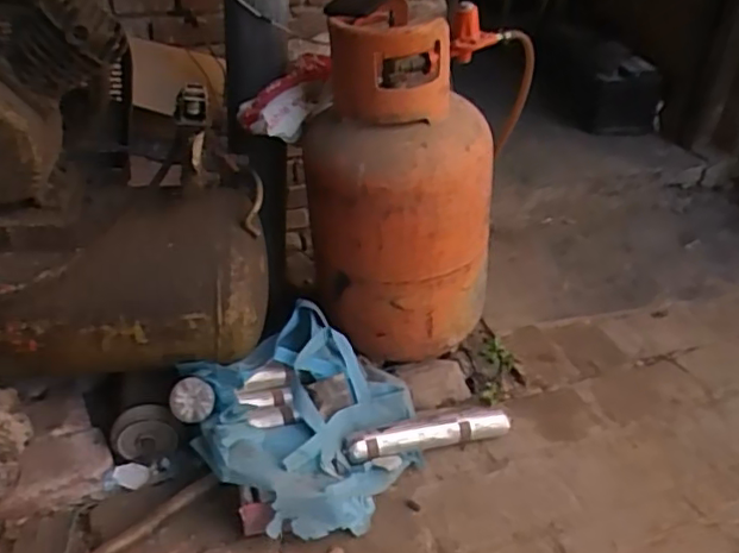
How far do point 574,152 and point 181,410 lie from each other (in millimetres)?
1245

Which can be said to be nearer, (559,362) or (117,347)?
(117,347)

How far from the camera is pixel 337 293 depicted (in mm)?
1203

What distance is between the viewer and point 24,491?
96.9cm

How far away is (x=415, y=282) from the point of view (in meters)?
1.106

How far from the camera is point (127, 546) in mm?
925

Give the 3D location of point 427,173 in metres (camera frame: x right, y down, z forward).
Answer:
(0.084, -0.153, 0.985)

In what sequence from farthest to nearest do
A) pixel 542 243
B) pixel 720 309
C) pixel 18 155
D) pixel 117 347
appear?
pixel 542 243
pixel 720 309
pixel 117 347
pixel 18 155

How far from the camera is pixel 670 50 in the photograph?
71.44 inches

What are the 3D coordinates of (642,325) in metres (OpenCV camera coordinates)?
(0.531, 0.091, 1.400)

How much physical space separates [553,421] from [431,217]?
42.0cm

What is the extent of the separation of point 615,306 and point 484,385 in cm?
38.2

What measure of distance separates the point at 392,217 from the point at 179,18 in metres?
0.603

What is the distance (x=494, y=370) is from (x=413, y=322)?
22.1 centimetres

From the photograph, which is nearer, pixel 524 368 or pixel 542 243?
pixel 524 368

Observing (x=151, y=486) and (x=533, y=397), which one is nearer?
(x=151, y=486)

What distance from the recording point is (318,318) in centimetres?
116.4

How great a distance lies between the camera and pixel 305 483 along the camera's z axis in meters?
0.960

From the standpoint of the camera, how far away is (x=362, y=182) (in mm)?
1002

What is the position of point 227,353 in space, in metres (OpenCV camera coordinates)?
(-0.222, 0.120, 1.037)

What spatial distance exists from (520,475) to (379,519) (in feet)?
0.757

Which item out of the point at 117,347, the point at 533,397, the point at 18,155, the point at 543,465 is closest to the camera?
the point at 18,155

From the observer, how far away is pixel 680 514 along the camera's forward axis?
1037mm
